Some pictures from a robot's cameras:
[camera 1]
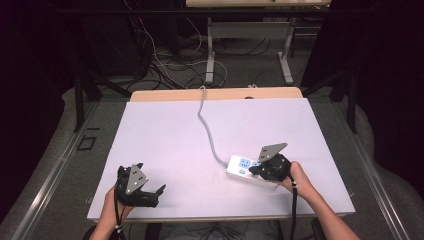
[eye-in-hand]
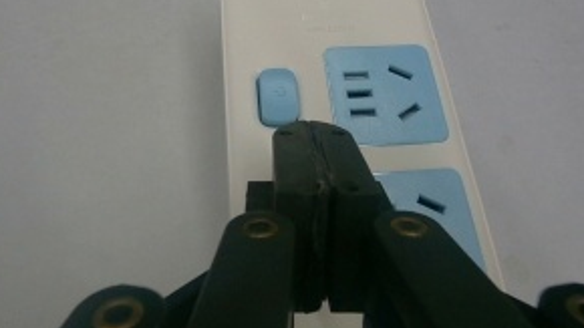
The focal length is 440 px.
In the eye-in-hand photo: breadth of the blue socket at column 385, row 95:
33 millimetres.
